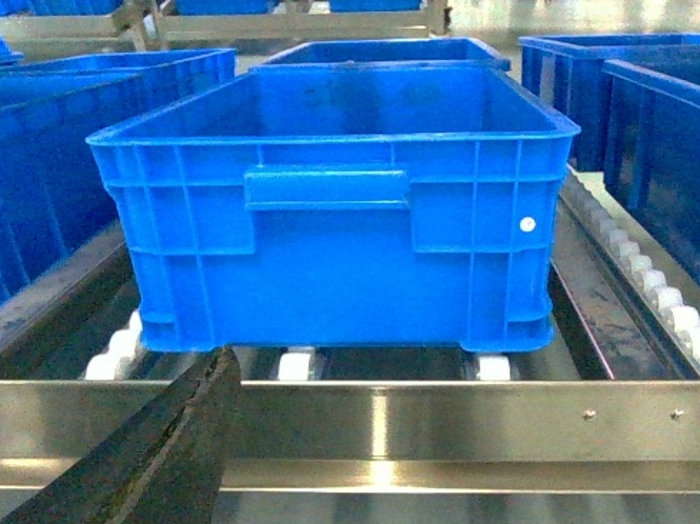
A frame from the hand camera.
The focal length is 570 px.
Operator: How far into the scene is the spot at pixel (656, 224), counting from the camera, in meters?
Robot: 0.60 m.
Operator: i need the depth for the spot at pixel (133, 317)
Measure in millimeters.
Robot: 466 mm.
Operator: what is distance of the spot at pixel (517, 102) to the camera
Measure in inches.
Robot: 20 in.
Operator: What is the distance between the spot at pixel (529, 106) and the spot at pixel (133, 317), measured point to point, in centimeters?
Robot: 35 cm.
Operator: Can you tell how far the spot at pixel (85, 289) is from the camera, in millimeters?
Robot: 541 mm.
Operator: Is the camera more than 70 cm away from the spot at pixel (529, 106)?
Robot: No.
